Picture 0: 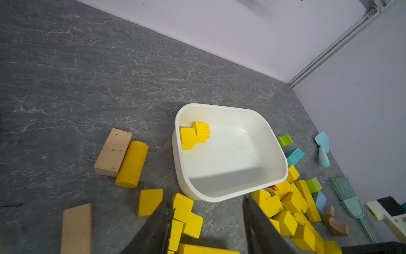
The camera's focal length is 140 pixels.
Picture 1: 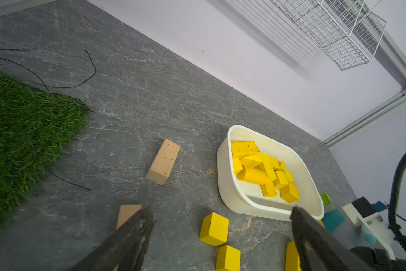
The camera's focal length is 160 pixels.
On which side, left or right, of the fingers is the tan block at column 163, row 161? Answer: left
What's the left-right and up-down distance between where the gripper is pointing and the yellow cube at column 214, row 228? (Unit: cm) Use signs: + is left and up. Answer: (0.4, -13.1)
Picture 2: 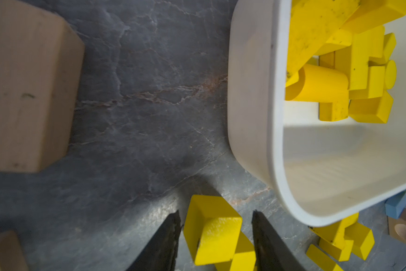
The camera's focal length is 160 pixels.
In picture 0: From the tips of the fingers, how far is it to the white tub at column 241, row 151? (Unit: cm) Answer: 27.6
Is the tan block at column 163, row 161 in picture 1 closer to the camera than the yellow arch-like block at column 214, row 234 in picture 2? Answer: Nope
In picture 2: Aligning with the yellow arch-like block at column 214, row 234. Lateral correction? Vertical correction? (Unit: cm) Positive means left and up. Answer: (-0.1, -1.4)
